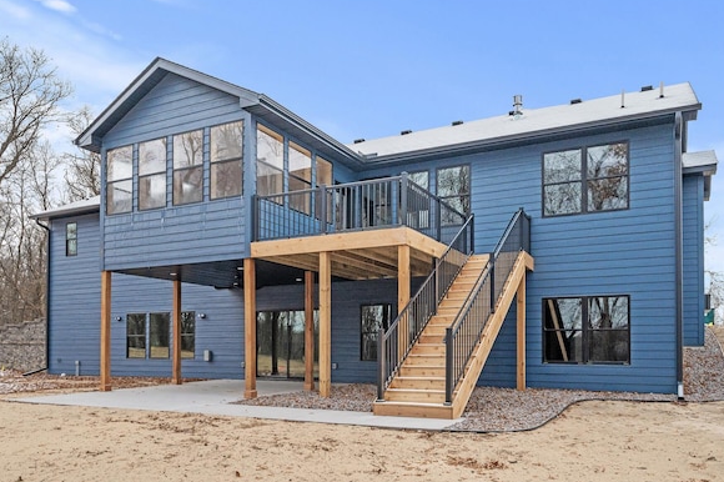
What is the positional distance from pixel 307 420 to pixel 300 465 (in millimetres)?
2659

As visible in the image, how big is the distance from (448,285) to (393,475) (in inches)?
241

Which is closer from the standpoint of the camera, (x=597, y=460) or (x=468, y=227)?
(x=597, y=460)

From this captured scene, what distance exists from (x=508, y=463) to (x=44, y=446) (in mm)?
5265

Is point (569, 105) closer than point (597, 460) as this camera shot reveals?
No

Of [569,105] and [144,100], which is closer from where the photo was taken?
[144,100]

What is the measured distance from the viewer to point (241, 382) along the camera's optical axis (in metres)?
15.3

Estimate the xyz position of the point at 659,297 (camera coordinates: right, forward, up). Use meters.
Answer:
(5.72, 11.81, -1.09)

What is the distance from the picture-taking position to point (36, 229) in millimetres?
30969

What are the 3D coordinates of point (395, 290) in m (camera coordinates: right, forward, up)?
(0.79, 14.58, -1.17)

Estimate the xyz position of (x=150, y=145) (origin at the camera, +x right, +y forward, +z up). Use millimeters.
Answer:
(-4446, 12877, 2005)

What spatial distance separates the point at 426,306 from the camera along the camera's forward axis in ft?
34.0

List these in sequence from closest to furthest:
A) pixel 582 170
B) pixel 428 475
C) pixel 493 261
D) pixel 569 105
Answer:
pixel 428 475
pixel 493 261
pixel 582 170
pixel 569 105

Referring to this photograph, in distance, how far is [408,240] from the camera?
33.6 feet

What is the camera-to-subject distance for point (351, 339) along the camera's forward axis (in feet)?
49.4

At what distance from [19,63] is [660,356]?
27.3 m

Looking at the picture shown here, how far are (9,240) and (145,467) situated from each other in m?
29.4

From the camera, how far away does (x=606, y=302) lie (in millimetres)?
12362

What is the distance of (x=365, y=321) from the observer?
49.0ft

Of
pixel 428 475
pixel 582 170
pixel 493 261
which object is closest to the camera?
pixel 428 475

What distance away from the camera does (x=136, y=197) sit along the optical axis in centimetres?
1290

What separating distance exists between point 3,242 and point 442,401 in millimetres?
29043

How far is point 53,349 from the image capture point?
758 inches
